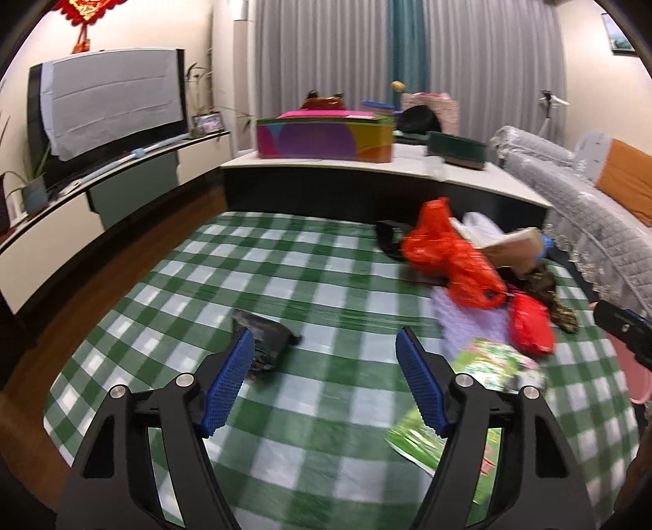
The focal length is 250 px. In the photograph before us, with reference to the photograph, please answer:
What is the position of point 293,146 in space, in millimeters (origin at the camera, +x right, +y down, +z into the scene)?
(-58, -206, 398)

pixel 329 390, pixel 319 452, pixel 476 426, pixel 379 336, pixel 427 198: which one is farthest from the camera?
pixel 427 198

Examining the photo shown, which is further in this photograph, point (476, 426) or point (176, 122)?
point (176, 122)

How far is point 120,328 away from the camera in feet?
0.716

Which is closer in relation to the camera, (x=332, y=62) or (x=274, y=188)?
(x=274, y=188)

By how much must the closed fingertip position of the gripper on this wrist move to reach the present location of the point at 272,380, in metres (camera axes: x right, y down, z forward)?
(-0.045, 0.060, 0.059)

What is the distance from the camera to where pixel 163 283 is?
11.38 inches

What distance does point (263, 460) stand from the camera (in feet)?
0.435

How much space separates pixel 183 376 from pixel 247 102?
211.8 centimetres

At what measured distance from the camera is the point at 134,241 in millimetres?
1047

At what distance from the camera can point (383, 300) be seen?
27.0cm

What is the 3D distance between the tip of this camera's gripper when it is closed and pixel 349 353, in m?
0.096

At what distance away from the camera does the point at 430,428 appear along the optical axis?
14.2 centimetres

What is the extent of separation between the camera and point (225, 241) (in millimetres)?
377

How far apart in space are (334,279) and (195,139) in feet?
5.140

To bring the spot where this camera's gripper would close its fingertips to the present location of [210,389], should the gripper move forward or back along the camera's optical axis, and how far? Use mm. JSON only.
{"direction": "back", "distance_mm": 62}

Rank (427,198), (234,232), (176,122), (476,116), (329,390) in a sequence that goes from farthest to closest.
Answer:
(476,116)
(176,122)
(234,232)
(427,198)
(329,390)

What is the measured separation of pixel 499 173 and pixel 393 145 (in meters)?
0.289

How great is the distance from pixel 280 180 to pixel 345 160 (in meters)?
0.113

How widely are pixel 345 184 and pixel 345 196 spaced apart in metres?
0.021

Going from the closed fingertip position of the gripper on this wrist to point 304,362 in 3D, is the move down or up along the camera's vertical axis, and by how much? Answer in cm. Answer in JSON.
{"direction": "down", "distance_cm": 4.9}

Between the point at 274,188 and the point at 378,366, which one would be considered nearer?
the point at 378,366

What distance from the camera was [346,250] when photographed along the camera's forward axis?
1.159 feet

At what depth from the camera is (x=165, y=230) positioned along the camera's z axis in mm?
1201

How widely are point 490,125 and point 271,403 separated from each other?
2436mm

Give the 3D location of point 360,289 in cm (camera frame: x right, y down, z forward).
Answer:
(3.9, 2.7, 28.4)

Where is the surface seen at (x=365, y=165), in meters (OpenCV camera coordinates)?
(0.061, -0.156, 0.367)
